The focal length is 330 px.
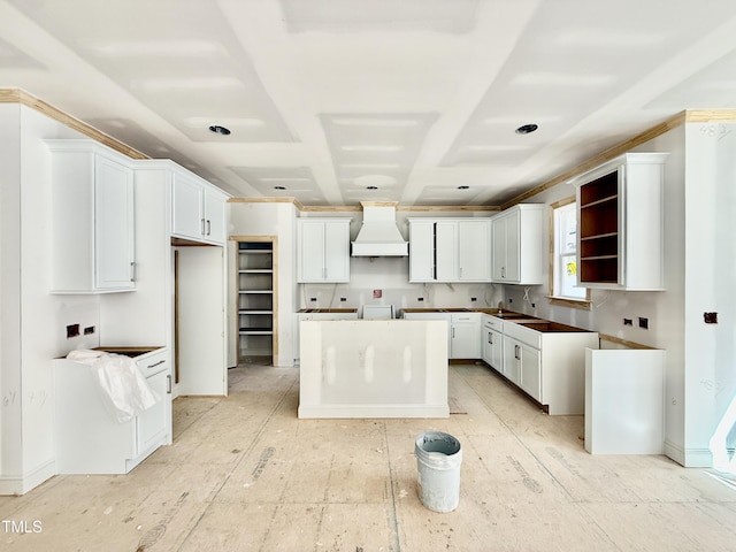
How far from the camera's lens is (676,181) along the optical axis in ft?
8.30

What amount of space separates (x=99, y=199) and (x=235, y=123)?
1120 mm

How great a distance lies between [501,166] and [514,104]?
1.44 meters

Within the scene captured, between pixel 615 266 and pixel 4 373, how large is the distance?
481 centimetres

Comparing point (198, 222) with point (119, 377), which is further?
point (198, 222)

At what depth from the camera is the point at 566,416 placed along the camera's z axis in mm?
3373

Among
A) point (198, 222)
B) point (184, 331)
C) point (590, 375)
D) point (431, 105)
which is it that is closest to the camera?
point (431, 105)

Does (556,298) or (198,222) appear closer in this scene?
(198,222)

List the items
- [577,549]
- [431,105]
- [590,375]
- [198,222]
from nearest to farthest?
1. [577,549]
2. [431,105]
3. [590,375]
4. [198,222]

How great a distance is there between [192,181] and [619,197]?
12.2 ft

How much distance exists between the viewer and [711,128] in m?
2.44

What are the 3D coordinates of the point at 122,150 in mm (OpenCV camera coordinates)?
(-2247, -1152, 3039)

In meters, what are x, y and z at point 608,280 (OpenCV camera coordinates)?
(2.28, 0.04, 3.14)

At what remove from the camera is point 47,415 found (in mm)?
2318

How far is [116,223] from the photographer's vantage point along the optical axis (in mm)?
2551

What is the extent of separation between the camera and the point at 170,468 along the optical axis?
8.08 ft

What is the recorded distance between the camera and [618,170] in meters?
2.73

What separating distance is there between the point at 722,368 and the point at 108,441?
14.8 feet

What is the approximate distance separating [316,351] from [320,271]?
2.30m

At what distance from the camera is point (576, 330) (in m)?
3.68

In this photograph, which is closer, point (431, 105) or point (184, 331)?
point (431, 105)

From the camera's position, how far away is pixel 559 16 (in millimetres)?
1496

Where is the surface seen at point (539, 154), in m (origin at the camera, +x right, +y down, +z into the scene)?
(1.70, -1.20, 3.28)
